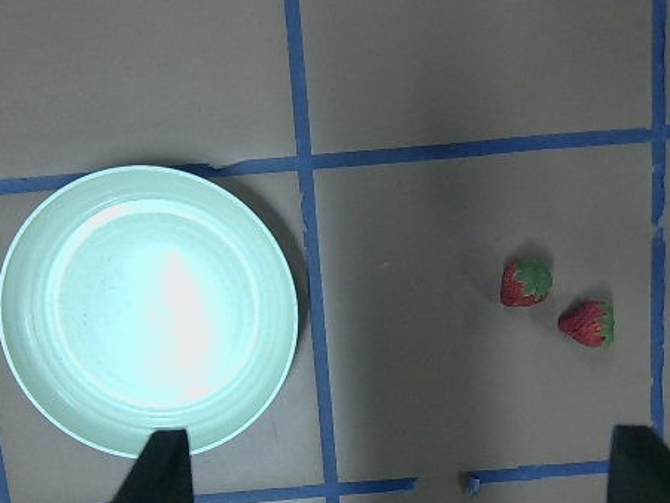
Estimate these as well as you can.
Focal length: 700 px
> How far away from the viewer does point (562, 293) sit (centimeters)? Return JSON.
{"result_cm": 48.1}
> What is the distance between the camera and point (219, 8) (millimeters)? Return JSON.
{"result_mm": 455}
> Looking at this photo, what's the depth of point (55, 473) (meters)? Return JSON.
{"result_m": 0.498}
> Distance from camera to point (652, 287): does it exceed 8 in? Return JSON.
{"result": true}
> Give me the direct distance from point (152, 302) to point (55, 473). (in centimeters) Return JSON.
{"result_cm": 14.9}
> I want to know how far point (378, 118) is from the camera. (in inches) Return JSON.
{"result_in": 18.3}
